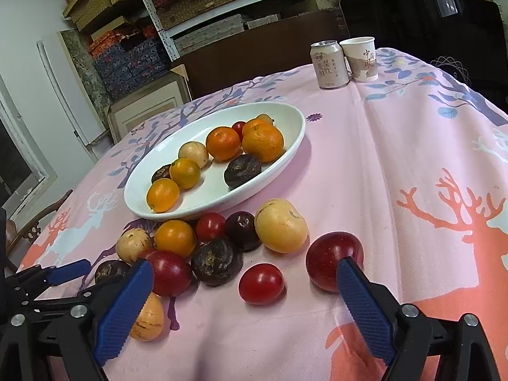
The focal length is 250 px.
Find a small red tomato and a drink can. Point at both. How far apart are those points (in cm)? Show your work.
Small red tomato: pixel (261, 284), depth ≈ 15.1 cm
Drink can: pixel (328, 64), depth ≈ 39.4 cm
Difference in the image plane ≈ 33.0 cm
Depth difference = 39.4 - 15.1 = 24.3 cm
Distance = √(difference in the image plane² + depth difference²) = √(33.0² + 24.3²) = 41.0 cm
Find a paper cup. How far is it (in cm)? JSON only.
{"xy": [362, 58], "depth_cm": 37.3}
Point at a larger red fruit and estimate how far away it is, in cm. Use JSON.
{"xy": [332, 255], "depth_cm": 13.9}
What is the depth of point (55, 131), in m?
1.099
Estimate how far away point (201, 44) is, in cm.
114.3
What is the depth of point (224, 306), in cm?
17.1
